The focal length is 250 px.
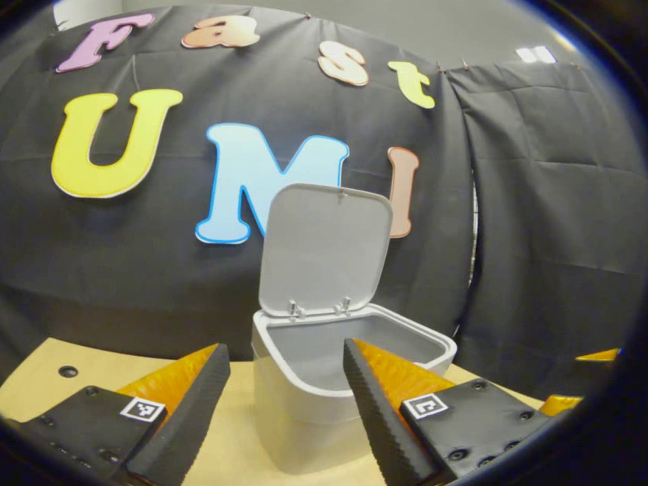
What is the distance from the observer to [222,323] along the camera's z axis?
521 millimetres

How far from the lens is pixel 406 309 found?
0.754 metres

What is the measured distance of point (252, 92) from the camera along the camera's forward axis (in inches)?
19.75

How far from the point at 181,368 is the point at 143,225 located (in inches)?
18.02

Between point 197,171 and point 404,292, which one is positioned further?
point 404,292

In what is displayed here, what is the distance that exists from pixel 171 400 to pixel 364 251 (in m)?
0.330

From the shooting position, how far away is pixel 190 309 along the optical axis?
482 millimetres

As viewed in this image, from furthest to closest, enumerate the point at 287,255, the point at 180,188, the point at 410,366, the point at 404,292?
the point at 404,292
the point at 180,188
the point at 287,255
the point at 410,366

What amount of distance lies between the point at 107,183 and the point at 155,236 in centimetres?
18.1

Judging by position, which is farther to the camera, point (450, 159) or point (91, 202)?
point (450, 159)

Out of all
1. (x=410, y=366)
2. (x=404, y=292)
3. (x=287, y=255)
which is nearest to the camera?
(x=410, y=366)

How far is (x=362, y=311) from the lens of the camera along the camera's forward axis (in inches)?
14.85

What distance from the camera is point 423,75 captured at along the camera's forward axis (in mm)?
800

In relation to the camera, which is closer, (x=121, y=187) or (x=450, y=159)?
(x=121, y=187)

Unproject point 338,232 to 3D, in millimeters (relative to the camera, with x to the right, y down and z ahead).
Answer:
(21, -17, 342)

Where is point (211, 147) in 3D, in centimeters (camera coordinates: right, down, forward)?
(-24.2, -24.2, 47.1)

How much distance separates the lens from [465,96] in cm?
82.7

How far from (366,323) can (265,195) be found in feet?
1.210

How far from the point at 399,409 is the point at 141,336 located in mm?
603

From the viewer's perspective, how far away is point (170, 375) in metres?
0.086

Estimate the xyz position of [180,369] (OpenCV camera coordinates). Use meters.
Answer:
(-0.069, 0.074, 0.094)

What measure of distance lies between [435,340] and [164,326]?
54.1 centimetres

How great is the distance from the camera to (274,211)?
292 mm
